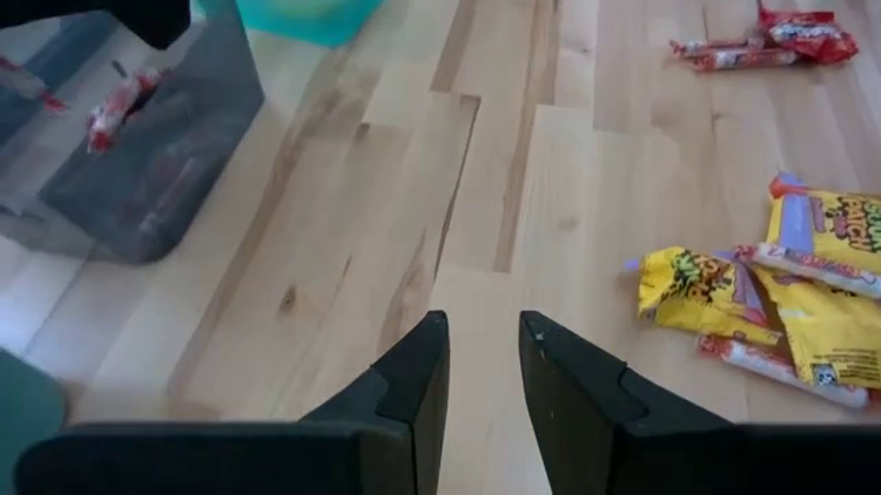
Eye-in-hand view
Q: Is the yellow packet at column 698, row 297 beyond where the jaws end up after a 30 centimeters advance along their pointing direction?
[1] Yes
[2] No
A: [2]
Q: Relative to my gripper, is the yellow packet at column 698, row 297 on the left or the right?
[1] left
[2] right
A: [2]
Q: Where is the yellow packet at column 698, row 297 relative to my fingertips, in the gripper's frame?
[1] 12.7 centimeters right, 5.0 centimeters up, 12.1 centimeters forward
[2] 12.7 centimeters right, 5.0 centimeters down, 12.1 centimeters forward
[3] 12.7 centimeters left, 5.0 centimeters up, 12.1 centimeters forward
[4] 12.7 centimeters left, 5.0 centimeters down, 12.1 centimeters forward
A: [2]
